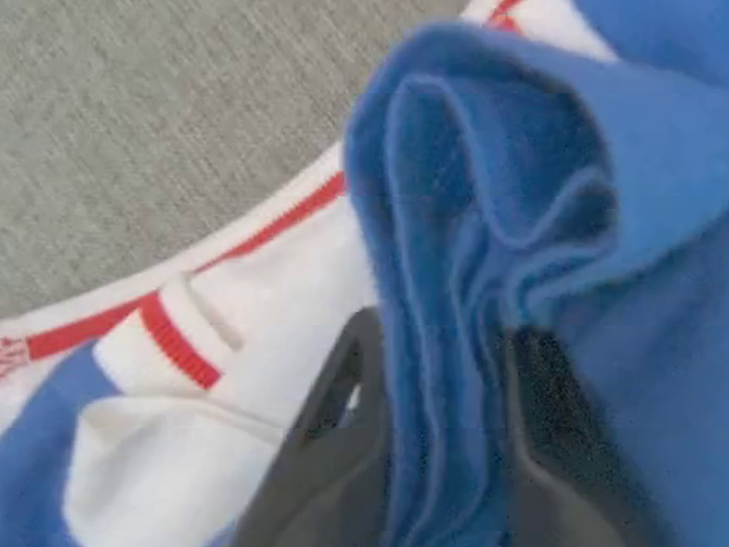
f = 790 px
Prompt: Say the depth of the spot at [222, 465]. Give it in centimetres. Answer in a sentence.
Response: The picture puts the spot at [222, 465] at a depth of 13.0 cm.

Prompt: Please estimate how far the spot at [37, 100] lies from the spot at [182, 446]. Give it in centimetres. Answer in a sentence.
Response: The distance separating the spot at [37, 100] and the spot at [182, 446] is roughly 6.8 cm.

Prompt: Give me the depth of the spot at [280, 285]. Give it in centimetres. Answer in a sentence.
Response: The spot at [280, 285] lies at roughly 13.2 cm from the camera.

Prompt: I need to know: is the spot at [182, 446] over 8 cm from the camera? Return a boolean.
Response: true

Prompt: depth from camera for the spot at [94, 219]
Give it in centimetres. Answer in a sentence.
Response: The picture puts the spot at [94, 219] at a depth of 14.4 cm.

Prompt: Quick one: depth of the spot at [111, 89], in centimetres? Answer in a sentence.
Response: The picture puts the spot at [111, 89] at a depth of 14.2 cm.

